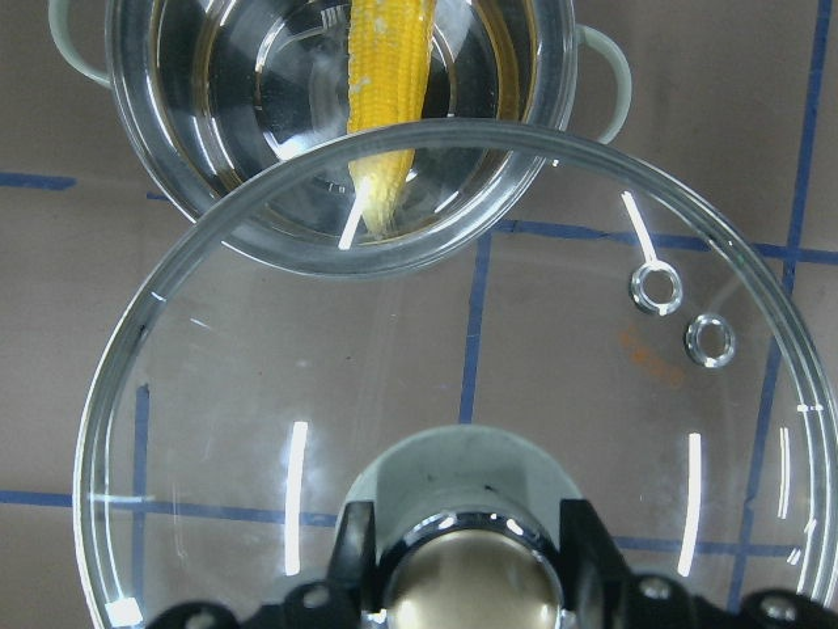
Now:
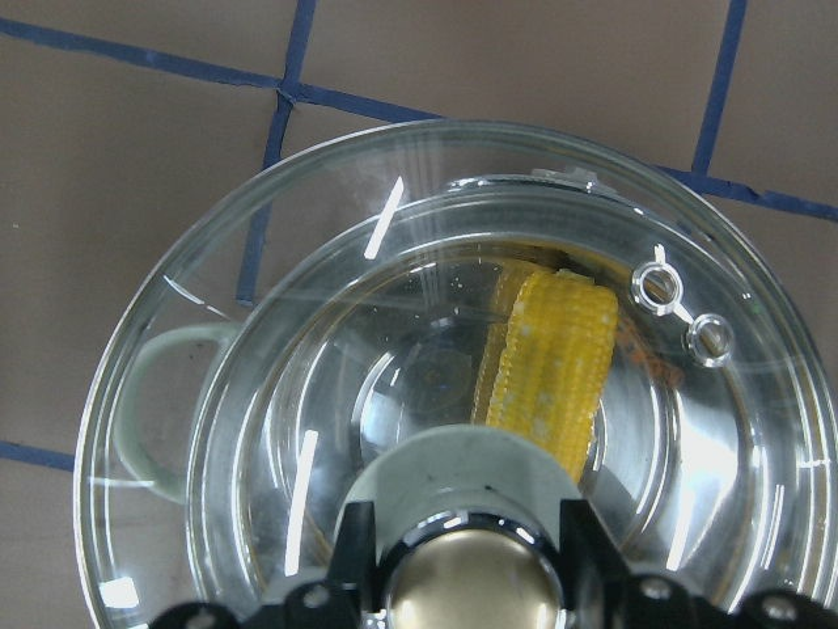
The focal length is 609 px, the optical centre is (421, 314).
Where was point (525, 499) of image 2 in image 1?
moved
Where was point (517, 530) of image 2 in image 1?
moved
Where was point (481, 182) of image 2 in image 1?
out of view
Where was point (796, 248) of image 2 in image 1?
out of view
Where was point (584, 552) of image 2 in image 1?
on the gripper
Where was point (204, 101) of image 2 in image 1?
out of view
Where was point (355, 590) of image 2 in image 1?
on the gripper
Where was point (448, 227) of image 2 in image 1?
out of view
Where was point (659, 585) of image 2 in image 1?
on the gripper
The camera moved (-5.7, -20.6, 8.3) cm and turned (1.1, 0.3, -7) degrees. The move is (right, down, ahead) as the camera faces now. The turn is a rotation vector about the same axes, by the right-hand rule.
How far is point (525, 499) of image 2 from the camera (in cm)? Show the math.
Same point in image 1: it moved, so can't triangulate
Depth by eye ≈ 14.6 cm
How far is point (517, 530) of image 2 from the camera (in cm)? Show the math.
Same point in image 1: it moved, so can't triangulate
Depth by eye ≈ 13.2 cm
